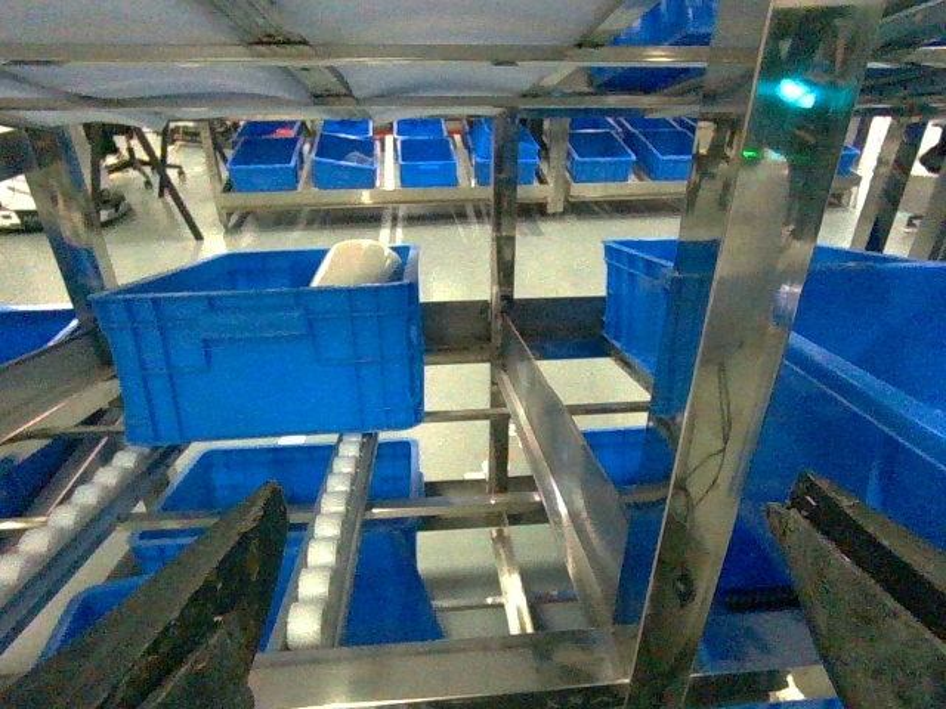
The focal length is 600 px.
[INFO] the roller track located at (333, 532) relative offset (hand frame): left by 137 mm / down by 304 mm / forward by 291 mm
